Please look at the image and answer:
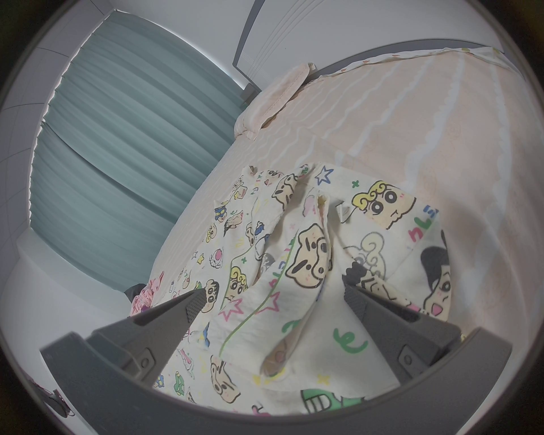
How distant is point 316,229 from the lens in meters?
0.113

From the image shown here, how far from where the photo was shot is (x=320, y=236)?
0.110 metres

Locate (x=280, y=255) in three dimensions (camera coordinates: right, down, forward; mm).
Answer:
(9, 39, 150)

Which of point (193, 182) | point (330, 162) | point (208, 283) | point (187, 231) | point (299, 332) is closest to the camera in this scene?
point (299, 332)

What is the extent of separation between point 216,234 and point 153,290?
69.4 cm

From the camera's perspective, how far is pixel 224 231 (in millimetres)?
279

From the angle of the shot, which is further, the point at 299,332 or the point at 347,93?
the point at 347,93

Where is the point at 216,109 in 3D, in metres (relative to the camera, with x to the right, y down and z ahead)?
(-0.545, -1.057, 1.181)

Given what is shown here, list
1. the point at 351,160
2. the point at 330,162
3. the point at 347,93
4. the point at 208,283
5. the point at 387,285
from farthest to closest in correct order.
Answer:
1. the point at 347,93
2. the point at 208,283
3. the point at 330,162
4. the point at 351,160
5. the point at 387,285

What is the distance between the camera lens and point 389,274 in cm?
6.8

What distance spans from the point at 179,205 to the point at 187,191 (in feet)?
0.603

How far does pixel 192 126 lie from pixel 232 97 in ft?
1.599

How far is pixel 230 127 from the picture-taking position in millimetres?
1316

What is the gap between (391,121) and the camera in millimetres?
127

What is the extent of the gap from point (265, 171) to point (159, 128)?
1512 millimetres

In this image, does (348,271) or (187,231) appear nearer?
(348,271)

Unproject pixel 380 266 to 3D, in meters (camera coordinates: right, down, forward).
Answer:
(0.066, 0.029, 0.074)

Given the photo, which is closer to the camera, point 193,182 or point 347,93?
point 347,93

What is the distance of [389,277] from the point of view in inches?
2.61

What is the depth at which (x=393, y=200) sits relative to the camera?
86 millimetres

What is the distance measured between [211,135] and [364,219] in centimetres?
158.1

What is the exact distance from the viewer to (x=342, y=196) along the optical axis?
0.127 meters

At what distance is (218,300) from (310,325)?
14.0cm
